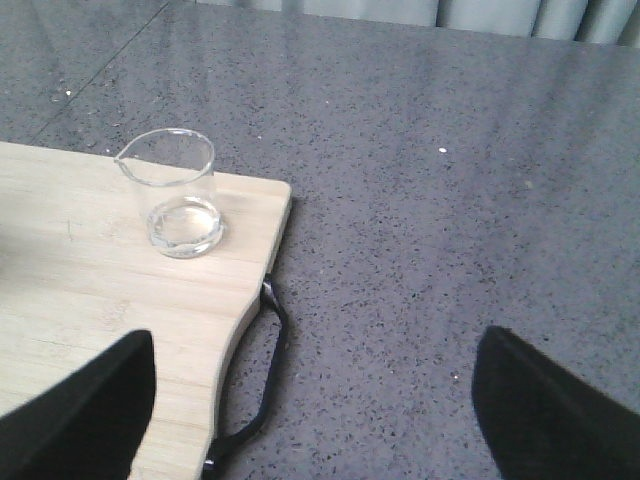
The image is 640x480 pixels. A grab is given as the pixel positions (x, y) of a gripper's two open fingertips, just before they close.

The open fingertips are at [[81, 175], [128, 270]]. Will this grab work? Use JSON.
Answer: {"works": false, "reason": "slips"}

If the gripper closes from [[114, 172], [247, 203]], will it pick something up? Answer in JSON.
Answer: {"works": true}

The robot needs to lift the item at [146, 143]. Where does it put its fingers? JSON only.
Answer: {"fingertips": [[105, 207], [237, 183]]}

